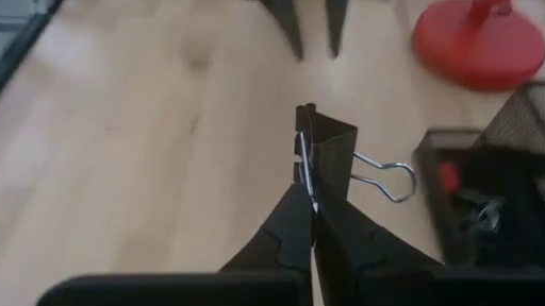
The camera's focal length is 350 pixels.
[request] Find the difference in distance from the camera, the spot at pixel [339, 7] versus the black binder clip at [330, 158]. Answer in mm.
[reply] approx. 112mm
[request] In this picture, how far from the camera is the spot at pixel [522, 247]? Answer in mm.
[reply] approx. 265mm
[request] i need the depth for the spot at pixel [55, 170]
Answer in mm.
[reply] approx. 332mm
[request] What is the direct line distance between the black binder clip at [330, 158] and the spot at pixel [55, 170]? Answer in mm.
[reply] approx. 317mm
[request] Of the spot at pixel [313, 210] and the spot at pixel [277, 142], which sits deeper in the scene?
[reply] the spot at pixel [277, 142]
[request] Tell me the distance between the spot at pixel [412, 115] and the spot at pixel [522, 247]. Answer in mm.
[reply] approx. 158mm
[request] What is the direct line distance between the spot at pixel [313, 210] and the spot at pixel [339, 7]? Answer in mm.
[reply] approx. 181mm
